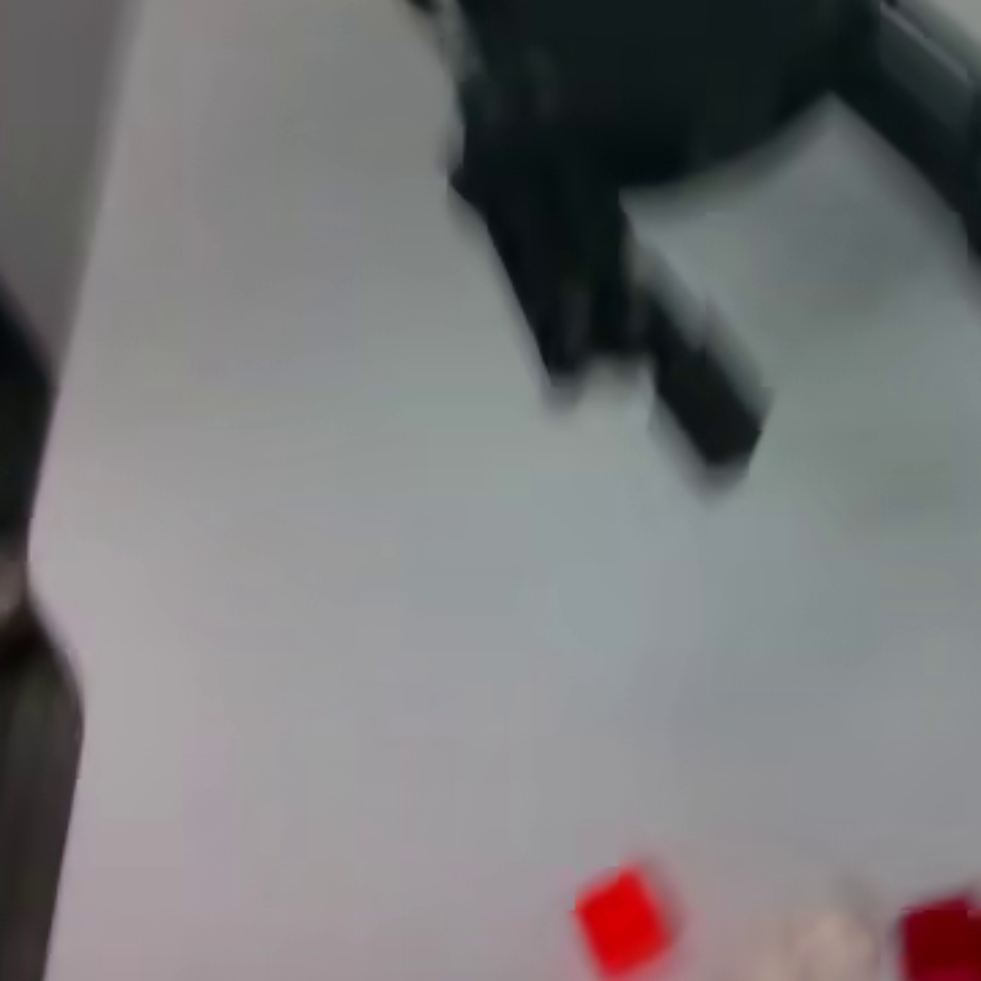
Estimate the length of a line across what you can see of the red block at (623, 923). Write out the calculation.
Real size ≈ 1.6 cm
Endpoints: (588, 942), (661, 905)
Size in the image = sqrt((661 - 588)^2 + (942 - 905)^2) = 82 px
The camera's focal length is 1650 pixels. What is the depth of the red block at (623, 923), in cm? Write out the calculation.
Distance from the camera = focal length * real size / size in the image = 1650 * 1.6 / 82 = 32.2 cm
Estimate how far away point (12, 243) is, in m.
0.916
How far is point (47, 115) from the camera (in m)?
0.842
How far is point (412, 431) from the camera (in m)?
0.427
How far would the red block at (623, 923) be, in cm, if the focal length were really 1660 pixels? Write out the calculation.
Distance from the camera = focal length * real size / size in the image = 1660 * 1.6 / 82 = 32.4 cm
